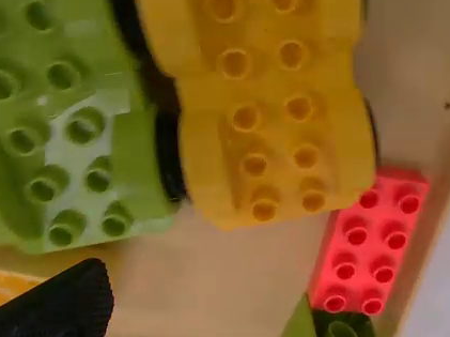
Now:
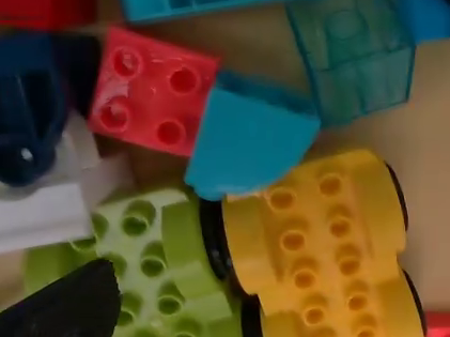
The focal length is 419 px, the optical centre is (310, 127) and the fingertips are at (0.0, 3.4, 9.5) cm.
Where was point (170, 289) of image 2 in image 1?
[64, 52]
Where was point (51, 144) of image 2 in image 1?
out of view
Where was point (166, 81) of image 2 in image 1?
out of view
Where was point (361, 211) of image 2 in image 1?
out of view
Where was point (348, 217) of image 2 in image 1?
out of view
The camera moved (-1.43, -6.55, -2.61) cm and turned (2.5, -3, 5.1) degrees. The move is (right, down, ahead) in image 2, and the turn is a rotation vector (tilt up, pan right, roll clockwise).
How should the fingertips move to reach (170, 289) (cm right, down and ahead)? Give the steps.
Match in image 1: (64, 52)
Lens distortion: small
Corrected for the turn = (64, 52) rotated by (-2.5, 3, -5.1) degrees = (89, 93)
Parallax in y = 93 - 289 = -196 px
Pixels from centre = 93 - 127 = -34 px
Depth = (focal length × move down - pixels from centre × move ahead) / parallax = (419 × (-6.55) - (-34) × (-2.61)) / (-196) = (-2744.45 - 88.74) / (-196) = -2833.19 / (-196) = 14.5 cm
Right of the camera = (x - centre x) × depth / focal length = (170 - 310) × 14.5 / 419 = -4.8 cm
Down from the camera = (y - centre y) × depth / focal length = (289 - 127) × 14.5 / 419 = 5.6 cm
Offset = (right, down, depth) - fingertips = (-4.8, 5.6, 14.5) - (0.0, 3.4, 9.5) = (-4.8, 2.2, 5.0) cm
Would closing now pinch that exact spot? no
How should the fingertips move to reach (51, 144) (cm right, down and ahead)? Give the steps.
Match in image 1: out of view, so can't triangulate
Estimated depth ≈ 11.5 cm
Right of the camera = (x - centre x) × depth / focal length = (51 - 310) × 11.5 / 419 = -7.1 cm
Down from the camera = (y - centre y) × depth / focal length = (144 - 127) × 11.5 / 419 = 0.5 cm
Offset = (right, down, depth) - fingertips = (-7.1, 0.5, 11.5) - (0.0, 3.4, 9.5) = (-7.1, -2.9, 2.0) cm
Would closing now pinch that exact spot? no
